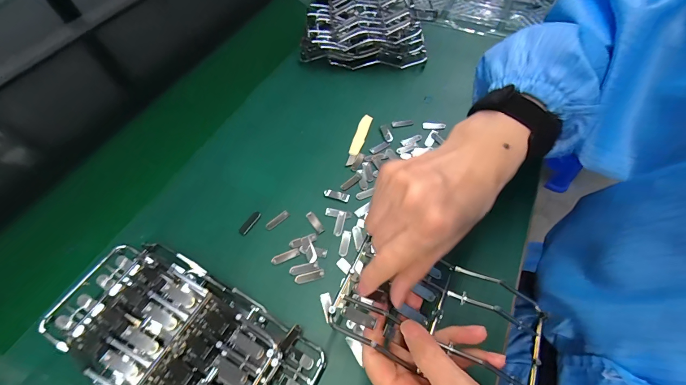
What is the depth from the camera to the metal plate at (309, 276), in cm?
30.2
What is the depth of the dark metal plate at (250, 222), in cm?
33.5
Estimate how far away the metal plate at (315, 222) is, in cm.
33.2
